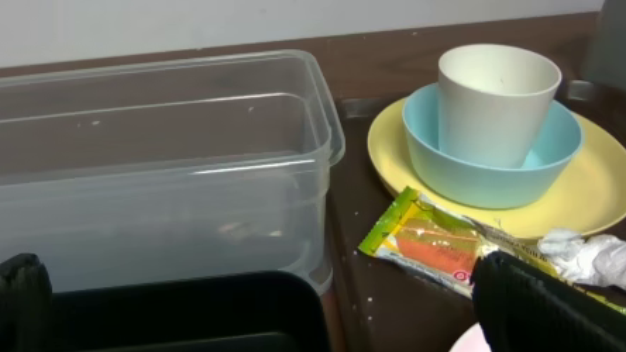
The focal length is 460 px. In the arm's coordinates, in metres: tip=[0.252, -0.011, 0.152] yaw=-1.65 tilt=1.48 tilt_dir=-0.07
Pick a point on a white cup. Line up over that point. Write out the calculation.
White cup: at (498, 79)
Going straight down, the gripper lands: below the picture
Gap right in the picture ≈ 0.165 m
Gap up in the picture ≈ 0.231 m
Picture right, in the arm's axes = (cos(yaw), sin(yaw)) = (cos(-1.65), sin(-1.65)) = (-0.079, -0.997)
Picture up, in the arm's axes = (-sin(yaw), cos(yaw)) = (0.997, -0.079)
Move = gap right × picture right + gap up × picture up = 0.165 × (-0.079, -0.997) + 0.231 × (0.997, -0.079) = (0.217, -0.183) m
Target = tip + move = (0.252, -0.011) + (0.217, -0.183) = (0.469, -0.194) m
Distance to move = √(0.217² + (-0.183)²) = 0.284 m
Already lined up (within 0.02 m)? 0.284 ≥ 0.02, so no
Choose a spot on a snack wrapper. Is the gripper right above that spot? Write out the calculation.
Snack wrapper: at (429, 240)
Going straight down, the gripper lands: below the picture
Gap right in the picture ≈ 0.096 m
Gap up in the picture ≈ 0.140 m
Picture right, in the arm's axes = (cos(yaw), sin(yaw)) = (cos(-1.65), sin(-1.65)) = (-0.079, -0.997)
Picture up, in the arm's axes = (-sin(yaw), cos(yaw)) = (0.997, -0.079)
Move = gap right × picture right + gap up × picture up = 0.096 × (-0.079, -0.997) + 0.140 × (0.997, -0.079) = (0.132, -0.107) m
Target = tip + move = (0.252, -0.011) + (0.132, -0.107) = (0.384, -0.118) m
Distance to move = √(0.132² + (-0.107)²) = 0.170 m
Lined up (within 0.02 m)? 0.170 ≥ 0.02, so no
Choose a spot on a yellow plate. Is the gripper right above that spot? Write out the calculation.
Yellow plate: at (591, 195)
Going straight down, the gripper lands: below the picture
Gap right in the picture ≈ 0.216 m
Gap up in the picture ≈ 0.173 m
Picture right, in the arm's axes = (cos(yaw), sin(yaw)) = (cos(-1.65), sin(-1.65)) = (-0.079, -0.997)
Picture up, in the arm's axes = (-sin(yaw), cos(yaw)) = (0.997, -0.079)
Move = gap right × picture right + gap up × picture up = 0.216 × (-0.079, -0.997) + 0.173 × (0.997, -0.079) = (0.155, -0.229) m
Target = tip + move = (0.252, -0.011) + (0.155, -0.229) = (0.407, -0.240) m
Distance to move = √(0.155² + (-0.229)²) = 0.277 m
Lined up (within 0.02 m)? 0.277 ≥ 0.02, so no
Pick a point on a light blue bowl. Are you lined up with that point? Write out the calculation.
Light blue bowl: at (482, 186)
Going straight down, the gripper lands: below the picture
Gap right in the picture ≈ 0.139 m
Gap up in the picture ≈ 0.172 m
Picture right, in the arm's axes = (cos(yaw), sin(yaw)) = (cos(-1.65), sin(-1.65)) = (-0.079, -0.997)
Picture up, in the arm's axes = (-sin(yaw), cos(yaw)) = (0.997, -0.079)
Move = gap right × picture right + gap up × picture up = 0.139 × (-0.079, -0.997) + 0.172 × (0.997, -0.079) = (0.161, -0.152) m
Target = tip + move = (0.252, -0.011) + (0.161, -0.152) = (0.413, -0.163) m
Distance to move = √(0.161² + (-0.152)²) = 0.221 m
Lined up (within 0.02 m)? 0.221 ≥ 0.02, so no
